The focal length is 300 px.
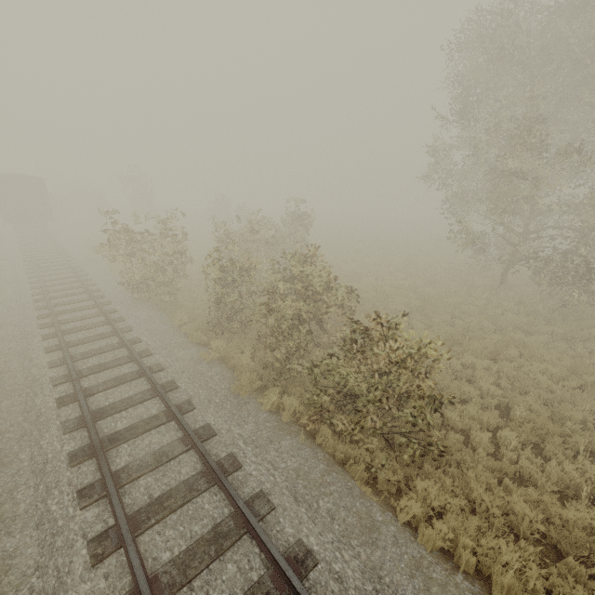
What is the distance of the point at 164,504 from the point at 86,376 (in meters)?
4.98

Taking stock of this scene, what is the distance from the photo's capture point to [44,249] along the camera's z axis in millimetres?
21422

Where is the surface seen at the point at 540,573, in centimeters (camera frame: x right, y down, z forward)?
(404, 458, 495)

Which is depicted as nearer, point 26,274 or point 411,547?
point 411,547

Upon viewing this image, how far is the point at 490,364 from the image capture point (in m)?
10.6

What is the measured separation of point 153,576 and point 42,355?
797cm

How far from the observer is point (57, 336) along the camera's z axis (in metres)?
10.1

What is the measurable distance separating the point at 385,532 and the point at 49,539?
17.5 feet

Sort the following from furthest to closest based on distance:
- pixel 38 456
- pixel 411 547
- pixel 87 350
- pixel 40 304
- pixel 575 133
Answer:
1. pixel 575 133
2. pixel 40 304
3. pixel 87 350
4. pixel 38 456
5. pixel 411 547

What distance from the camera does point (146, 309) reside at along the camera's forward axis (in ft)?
42.6

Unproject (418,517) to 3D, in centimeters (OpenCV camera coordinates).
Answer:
(221, 400, 541)

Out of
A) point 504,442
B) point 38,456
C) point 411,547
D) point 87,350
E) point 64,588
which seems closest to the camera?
point 64,588

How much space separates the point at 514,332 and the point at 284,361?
10552 millimetres

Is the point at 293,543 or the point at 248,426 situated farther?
the point at 248,426

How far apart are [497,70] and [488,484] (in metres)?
17.3

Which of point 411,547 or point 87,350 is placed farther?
point 87,350

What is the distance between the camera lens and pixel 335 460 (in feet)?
21.5

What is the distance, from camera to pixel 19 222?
25.6 m

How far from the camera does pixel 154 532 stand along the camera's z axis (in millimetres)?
4703

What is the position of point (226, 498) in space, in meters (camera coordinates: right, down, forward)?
(-1.25, 3.55, 5.25)
